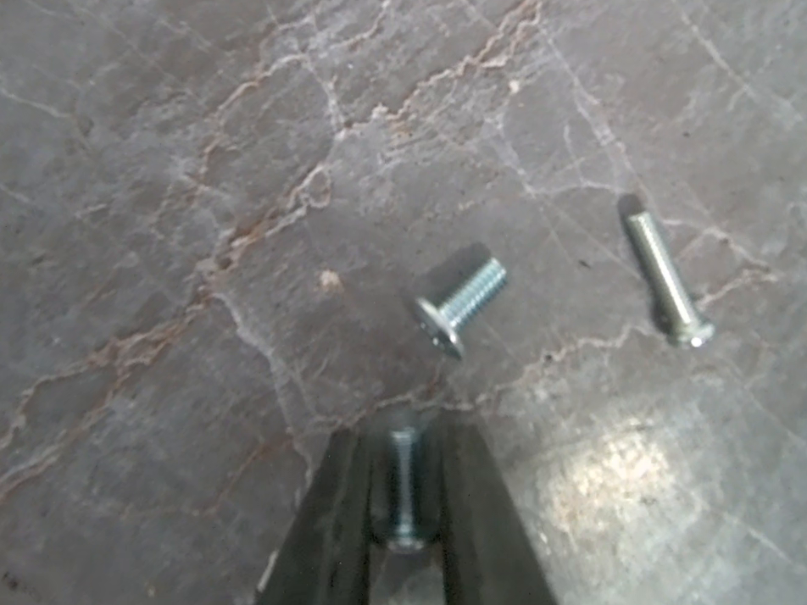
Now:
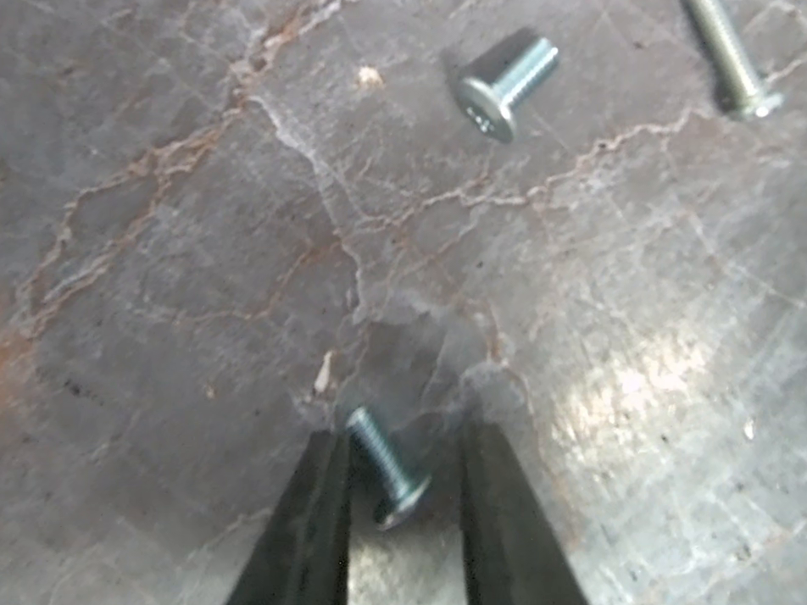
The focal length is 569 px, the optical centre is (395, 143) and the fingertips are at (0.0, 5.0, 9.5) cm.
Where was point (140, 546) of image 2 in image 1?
out of view
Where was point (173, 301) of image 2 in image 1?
[121, 494]
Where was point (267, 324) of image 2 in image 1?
[214, 521]
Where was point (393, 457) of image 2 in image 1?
out of view
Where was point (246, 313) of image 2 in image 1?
[194, 510]
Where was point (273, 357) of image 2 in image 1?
[217, 556]
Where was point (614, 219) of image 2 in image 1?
[558, 428]
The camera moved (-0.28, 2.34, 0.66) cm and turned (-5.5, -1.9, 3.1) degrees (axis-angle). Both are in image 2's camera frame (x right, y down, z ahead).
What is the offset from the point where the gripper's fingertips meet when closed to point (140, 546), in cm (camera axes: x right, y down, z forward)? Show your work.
Match in image 1: out of view, so can't triangulate
Depth by eye ≈ 9.8 cm
Right of the camera ≈ -4.4 cm
Down from the camera ≈ 6.5 cm
From the fingertips = (right, down, depth) − fingertips = (-4.4, 6.5, 9.8) − (0.0, 5.0, 9.5) = (-4.4, 1.5, 0.3) cm
Would the fingertips close on that exact spot? maybe
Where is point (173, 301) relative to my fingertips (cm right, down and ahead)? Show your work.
Match in image 1: (121, 494)
Lens distortion: small
Without the rotation = (121, 494) rotated by (5.5, 1.9, -3.1) degrees = (174, 431)
Shift in y = 431 − 301 = 130 px
Pixels from centre = 431 − 143 = 288 px
Depth = (focal length × move down − pixels from centre × move ahead) ÷ shift = (569 × 2.34 − 288 × 0.66) ÷ 130 = (1331.46 − 190.08) ÷ 130 = 1141.38 ÷ 130 = 8.8 cm
Right of the camera = (x − centre x) × depth ÷ focal length = (173 − 395) × 8.8 ÷ 569 = -3.4 cm
Down from the camera = (y − centre y) × depth ÷ focal length = (301 − 143) × 8.8 ÷ 569 = 2.4 cm
From the fingertips = (right, down, depth) − fingertips = (-3.4, 2.4, 8.8) − (0.0, 5.0, 9.5) = (-3.4, -2.6, -0.7) cm
Would the fingertips close on that exact spot? no
